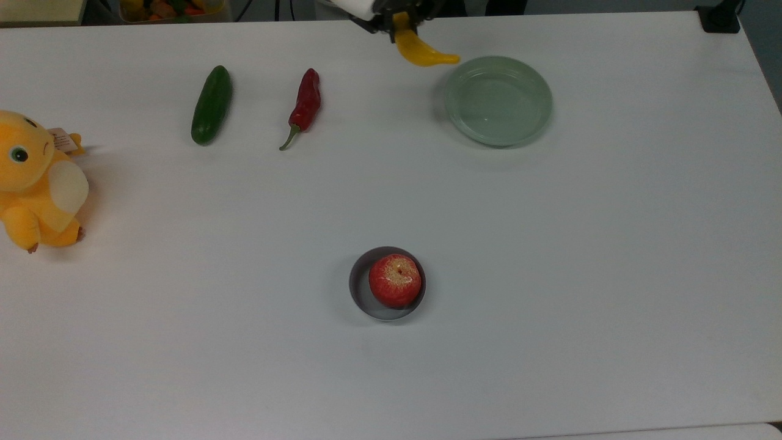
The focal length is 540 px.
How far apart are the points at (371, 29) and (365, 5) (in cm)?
16.5
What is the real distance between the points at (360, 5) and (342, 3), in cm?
2.2
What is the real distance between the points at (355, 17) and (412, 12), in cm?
7.5
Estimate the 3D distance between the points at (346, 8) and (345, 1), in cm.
0.8
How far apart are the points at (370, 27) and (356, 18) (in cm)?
3.2
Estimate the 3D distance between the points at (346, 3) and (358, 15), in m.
0.02
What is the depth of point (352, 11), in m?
0.60
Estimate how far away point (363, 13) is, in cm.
59.9
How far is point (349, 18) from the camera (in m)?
0.72
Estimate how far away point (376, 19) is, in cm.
76.0
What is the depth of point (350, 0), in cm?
59.6
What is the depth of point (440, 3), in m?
0.72
